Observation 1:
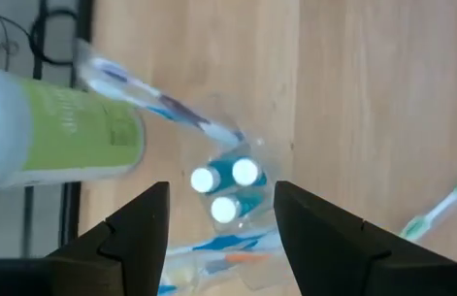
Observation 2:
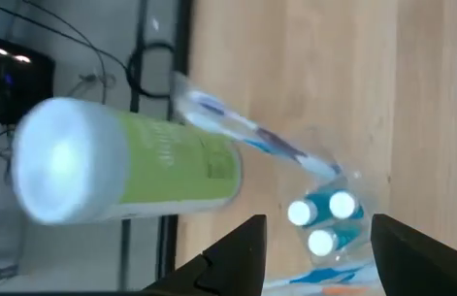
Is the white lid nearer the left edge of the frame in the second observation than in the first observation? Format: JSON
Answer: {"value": "no"}
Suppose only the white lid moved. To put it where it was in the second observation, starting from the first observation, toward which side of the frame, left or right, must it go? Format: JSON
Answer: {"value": "right"}
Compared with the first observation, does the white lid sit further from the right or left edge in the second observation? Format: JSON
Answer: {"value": "left"}
